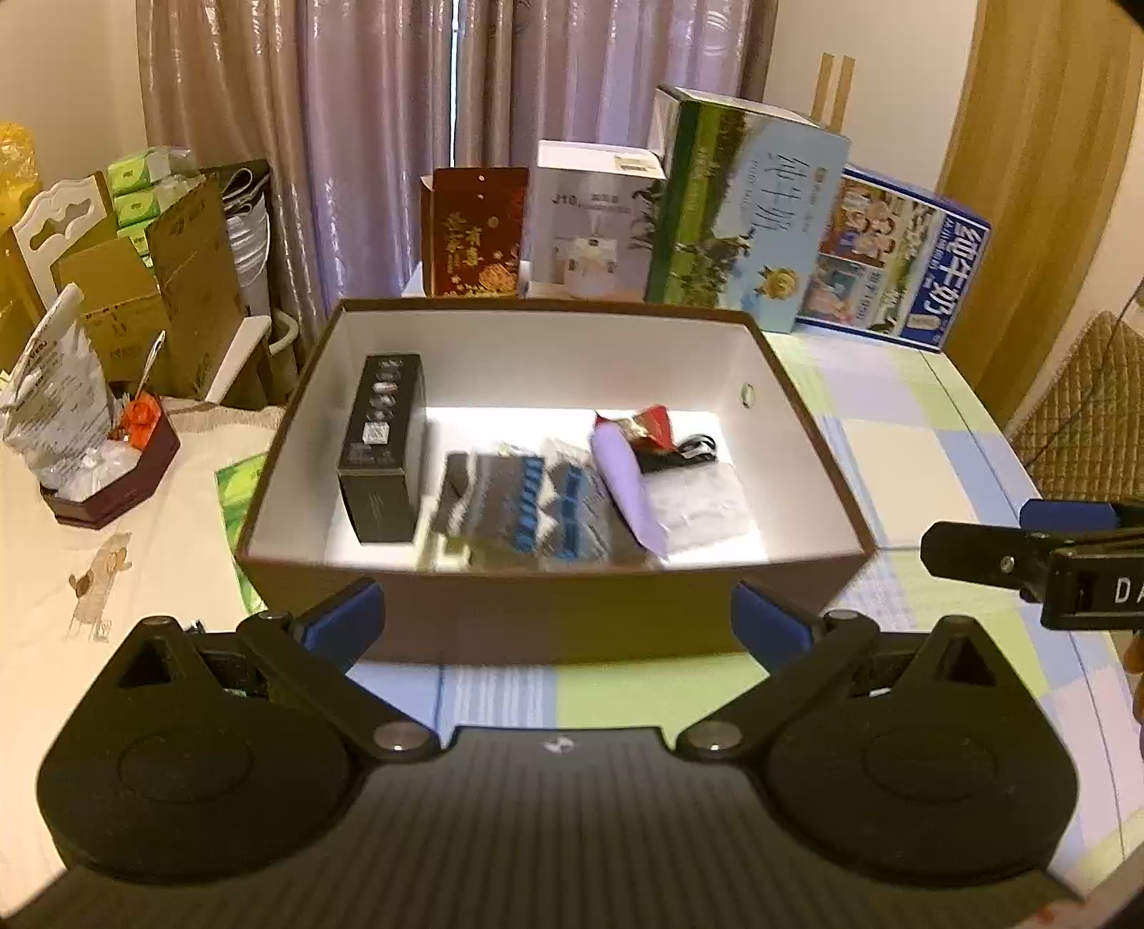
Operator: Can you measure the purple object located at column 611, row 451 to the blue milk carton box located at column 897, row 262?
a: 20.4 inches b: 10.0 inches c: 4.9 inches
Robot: a: 20.4 inches
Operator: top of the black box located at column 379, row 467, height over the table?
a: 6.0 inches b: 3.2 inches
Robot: b: 3.2 inches
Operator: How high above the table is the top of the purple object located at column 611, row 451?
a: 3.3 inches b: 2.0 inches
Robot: b: 2.0 inches
